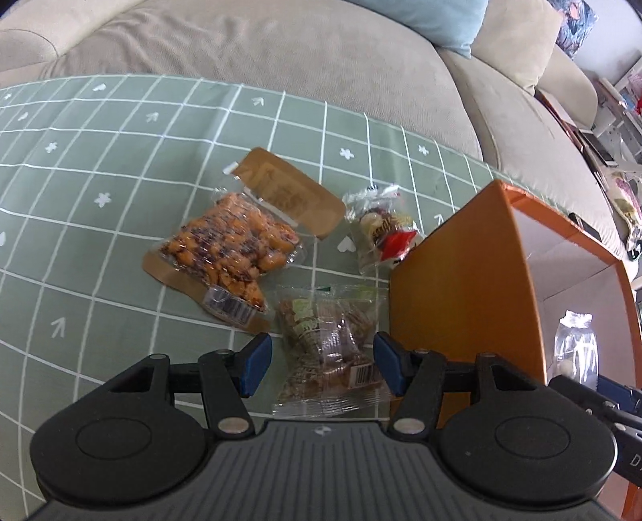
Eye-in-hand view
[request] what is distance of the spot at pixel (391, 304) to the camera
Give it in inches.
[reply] Roughly 8.2 in.
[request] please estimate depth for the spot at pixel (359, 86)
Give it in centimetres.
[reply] Roughly 34.4 cm.
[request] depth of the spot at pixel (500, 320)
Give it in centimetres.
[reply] Roughly 11.0 cm.
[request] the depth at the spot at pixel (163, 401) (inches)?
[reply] Roughly 2.5 in.
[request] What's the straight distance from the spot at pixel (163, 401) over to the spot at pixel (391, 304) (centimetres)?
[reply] Roughly 16.9 cm.
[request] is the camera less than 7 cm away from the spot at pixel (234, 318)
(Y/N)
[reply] N.
